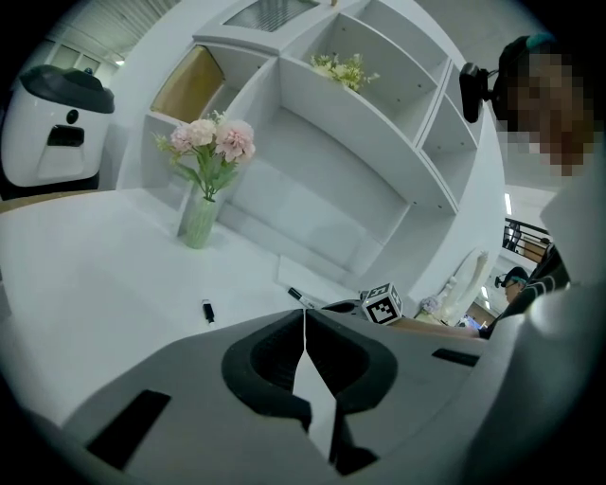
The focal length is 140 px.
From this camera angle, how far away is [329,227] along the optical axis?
59.2cm

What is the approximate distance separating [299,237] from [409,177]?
0.474 metres

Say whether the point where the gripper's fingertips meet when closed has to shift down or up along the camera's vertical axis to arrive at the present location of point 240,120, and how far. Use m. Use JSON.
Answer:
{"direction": "up", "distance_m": 0.286}

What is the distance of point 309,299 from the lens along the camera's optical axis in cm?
40.4

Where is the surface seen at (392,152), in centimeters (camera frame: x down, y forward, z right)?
(-27.0, 35.2, 27.0)

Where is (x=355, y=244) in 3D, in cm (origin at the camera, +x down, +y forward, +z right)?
(1.8, 62.7, 23.6)

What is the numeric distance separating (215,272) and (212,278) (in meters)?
0.023

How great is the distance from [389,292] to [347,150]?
527 millimetres

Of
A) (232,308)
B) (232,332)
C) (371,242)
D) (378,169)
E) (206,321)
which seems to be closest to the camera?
(232,332)

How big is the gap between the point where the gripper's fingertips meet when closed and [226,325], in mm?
187

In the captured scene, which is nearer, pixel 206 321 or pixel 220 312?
pixel 206 321

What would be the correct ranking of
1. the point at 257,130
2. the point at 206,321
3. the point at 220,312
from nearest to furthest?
the point at 206,321 < the point at 220,312 < the point at 257,130

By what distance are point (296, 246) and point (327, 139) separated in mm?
446

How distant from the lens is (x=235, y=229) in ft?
1.752

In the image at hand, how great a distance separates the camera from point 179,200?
0.440 metres

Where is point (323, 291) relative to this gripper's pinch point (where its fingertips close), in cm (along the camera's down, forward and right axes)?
(13.2, 39.5, 6.5)

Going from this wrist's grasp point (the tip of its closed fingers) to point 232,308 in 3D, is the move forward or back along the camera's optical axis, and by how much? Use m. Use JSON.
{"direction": "forward", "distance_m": 0.130}

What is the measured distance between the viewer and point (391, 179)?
506 mm

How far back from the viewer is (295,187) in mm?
531

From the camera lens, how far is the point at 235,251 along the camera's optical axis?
1.371 feet

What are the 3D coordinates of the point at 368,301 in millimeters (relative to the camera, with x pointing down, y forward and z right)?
(128, 273, 137)

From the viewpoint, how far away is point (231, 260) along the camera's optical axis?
14.56 inches

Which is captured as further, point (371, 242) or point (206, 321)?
point (371, 242)

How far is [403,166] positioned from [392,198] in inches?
8.76

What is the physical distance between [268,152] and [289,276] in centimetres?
45.9

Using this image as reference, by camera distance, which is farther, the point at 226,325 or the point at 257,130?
the point at 257,130

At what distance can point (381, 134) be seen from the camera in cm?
31.1
